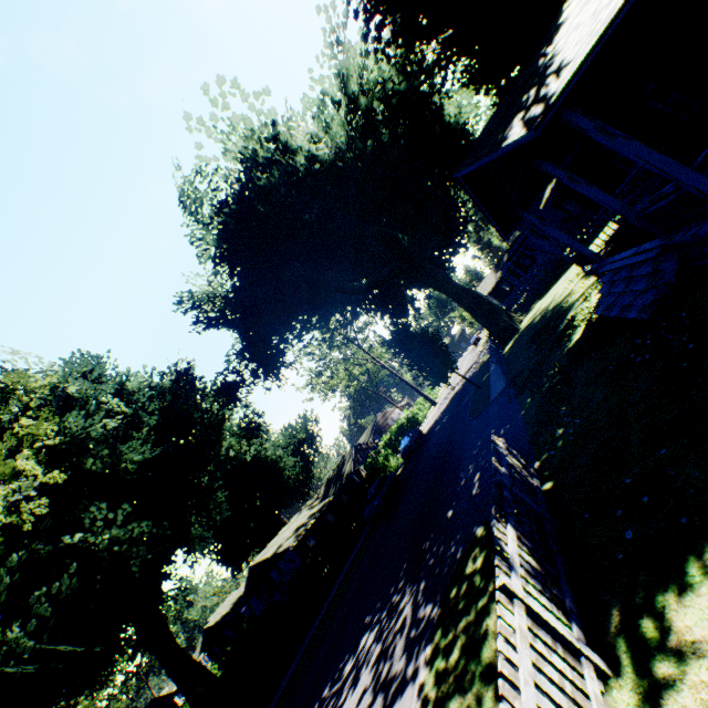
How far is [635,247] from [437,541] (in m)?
10.5

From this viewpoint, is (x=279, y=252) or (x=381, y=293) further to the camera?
(x=381, y=293)

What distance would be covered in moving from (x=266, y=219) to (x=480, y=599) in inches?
871

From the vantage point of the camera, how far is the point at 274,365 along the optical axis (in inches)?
1259

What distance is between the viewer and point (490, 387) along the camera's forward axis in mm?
21219

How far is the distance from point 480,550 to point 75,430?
82.6 feet

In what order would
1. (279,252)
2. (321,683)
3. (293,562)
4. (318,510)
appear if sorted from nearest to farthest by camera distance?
(321,683), (279,252), (293,562), (318,510)

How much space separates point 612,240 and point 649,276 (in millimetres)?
6617

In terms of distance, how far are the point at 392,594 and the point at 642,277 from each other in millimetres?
11681

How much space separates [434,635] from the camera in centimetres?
698

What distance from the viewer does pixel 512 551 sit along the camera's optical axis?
457 cm

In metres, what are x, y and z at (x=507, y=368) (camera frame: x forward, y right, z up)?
(21.20, 9.18, -0.89)

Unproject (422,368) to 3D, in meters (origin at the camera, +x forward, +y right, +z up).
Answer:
(25.67, 4.93, -1.08)

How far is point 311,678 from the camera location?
1255 cm

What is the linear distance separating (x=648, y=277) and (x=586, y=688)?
9145 millimetres

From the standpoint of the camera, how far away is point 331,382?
7081 cm

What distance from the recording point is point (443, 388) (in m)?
65.7

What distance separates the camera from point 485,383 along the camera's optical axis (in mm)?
24375

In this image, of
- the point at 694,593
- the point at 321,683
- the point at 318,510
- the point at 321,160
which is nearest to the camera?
the point at 694,593

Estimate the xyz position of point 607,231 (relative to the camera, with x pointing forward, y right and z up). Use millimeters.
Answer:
(24109, 17291, 8325)

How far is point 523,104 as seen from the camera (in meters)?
7.70

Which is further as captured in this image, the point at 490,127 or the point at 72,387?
the point at 72,387

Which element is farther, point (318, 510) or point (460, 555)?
point (318, 510)
